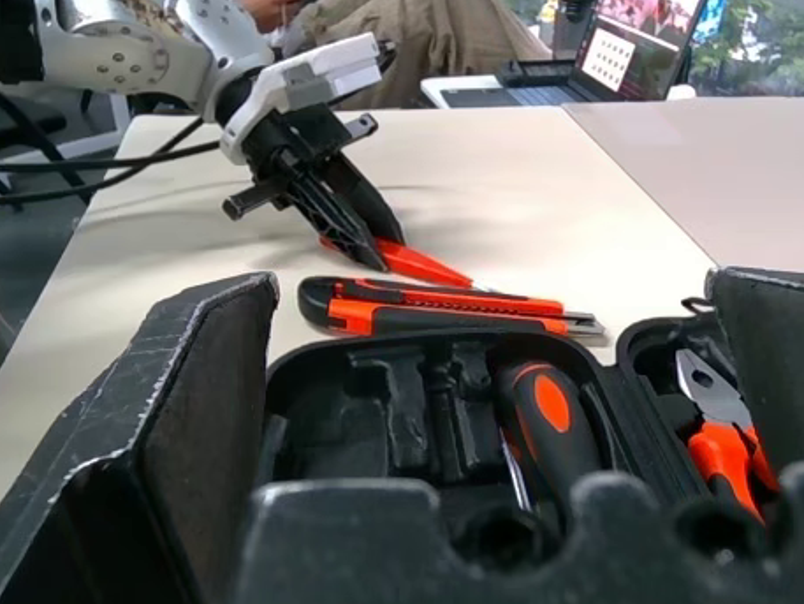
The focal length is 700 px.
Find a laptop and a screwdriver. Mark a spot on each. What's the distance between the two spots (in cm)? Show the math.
Laptop: pixel (650, 6), depth ≈ 95.9 cm
Screwdriver: pixel (539, 397), depth ≈ 27.7 cm
Gap in the image plane ≈ 48.6 cm
Depth gap = 95.9 − 27.7 = 68.2 cm
Straight-line distance = √(gap in the image plane² + depth gap²) = √(48.6² + 68.2²) = 83.7 cm
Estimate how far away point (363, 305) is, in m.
0.346
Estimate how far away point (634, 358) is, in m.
0.309
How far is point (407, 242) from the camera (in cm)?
44.4
